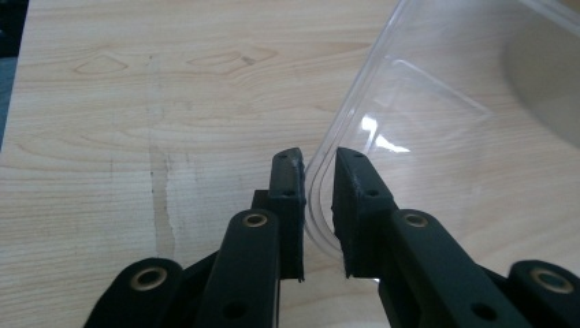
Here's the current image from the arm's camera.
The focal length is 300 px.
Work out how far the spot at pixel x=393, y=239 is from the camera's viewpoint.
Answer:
7.2 centimeters
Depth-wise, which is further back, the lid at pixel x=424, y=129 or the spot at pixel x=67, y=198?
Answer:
the lid at pixel x=424, y=129
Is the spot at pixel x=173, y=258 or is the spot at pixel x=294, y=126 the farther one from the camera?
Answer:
the spot at pixel x=294, y=126
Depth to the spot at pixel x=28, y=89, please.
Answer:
17.9 centimeters
